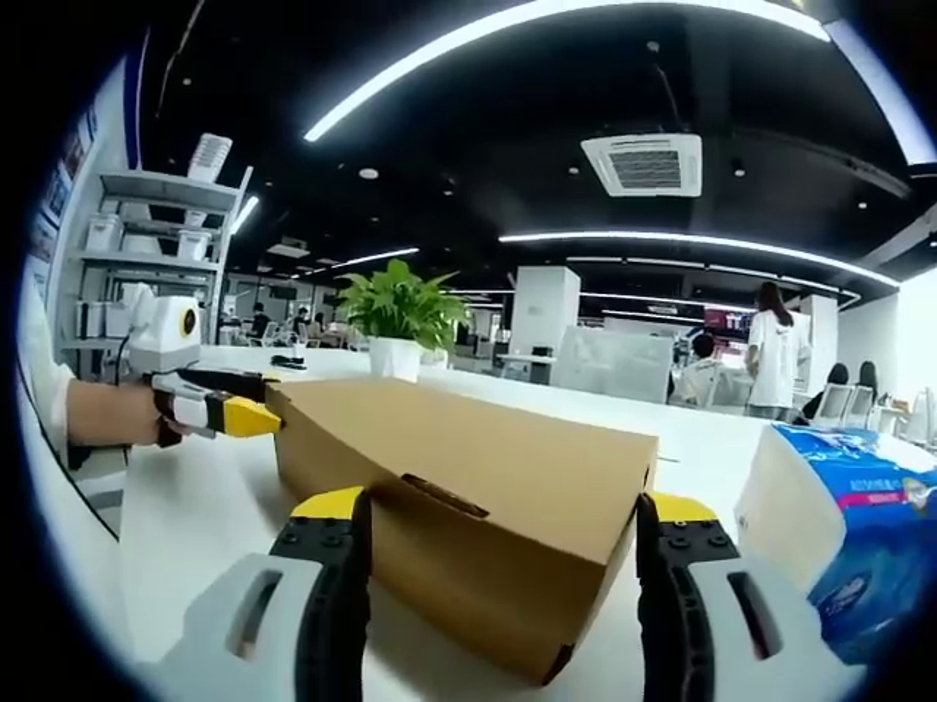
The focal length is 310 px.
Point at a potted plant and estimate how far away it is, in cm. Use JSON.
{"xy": [398, 326], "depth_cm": 76.1}
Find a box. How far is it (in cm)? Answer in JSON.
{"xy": [469, 490], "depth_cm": 10.3}
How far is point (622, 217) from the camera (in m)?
3.30
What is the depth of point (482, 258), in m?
5.33
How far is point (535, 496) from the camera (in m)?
0.10
